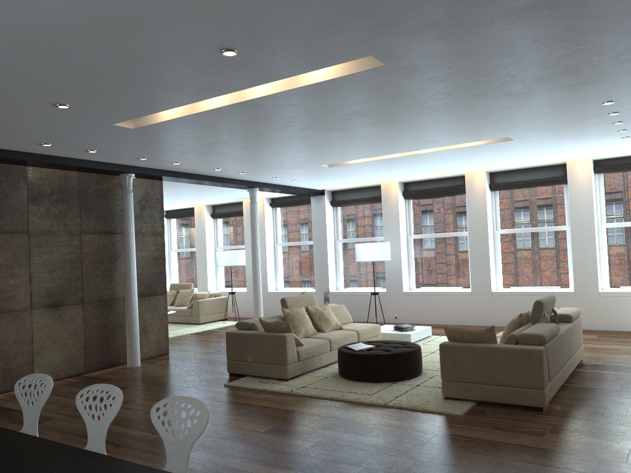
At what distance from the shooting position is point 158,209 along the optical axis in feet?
29.7

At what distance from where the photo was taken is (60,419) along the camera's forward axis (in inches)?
219

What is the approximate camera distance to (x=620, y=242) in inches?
377

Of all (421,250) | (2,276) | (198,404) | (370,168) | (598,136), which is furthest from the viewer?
(421,250)

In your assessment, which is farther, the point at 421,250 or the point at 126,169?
the point at 421,250

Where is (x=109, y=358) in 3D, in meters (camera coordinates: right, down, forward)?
(-3.06, 1.82, 8.11)

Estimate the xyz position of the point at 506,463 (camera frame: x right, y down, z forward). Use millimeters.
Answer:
(1377, 1635, 3934)

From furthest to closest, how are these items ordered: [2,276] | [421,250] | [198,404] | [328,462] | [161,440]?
[421,250], [2,276], [161,440], [328,462], [198,404]

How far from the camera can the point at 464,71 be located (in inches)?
175

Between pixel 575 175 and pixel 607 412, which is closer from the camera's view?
pixel 607 412

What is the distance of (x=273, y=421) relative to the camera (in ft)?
17.0

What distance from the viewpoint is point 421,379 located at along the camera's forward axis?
6.49 m

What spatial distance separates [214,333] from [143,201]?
3691 mm

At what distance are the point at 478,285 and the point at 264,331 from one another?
5.22 metres

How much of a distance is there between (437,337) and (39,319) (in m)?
6.20

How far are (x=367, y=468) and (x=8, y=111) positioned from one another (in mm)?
4383

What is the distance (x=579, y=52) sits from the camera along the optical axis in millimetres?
4127

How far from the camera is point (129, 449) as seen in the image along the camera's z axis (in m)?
4.58

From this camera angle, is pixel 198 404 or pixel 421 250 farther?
pixel 421 250

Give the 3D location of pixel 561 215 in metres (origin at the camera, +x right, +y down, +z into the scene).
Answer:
(4.56, -0.39, 10.14)

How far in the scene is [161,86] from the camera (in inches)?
176

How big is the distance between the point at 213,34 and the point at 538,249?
28.0 ft

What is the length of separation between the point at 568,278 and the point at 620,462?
22.0 feet
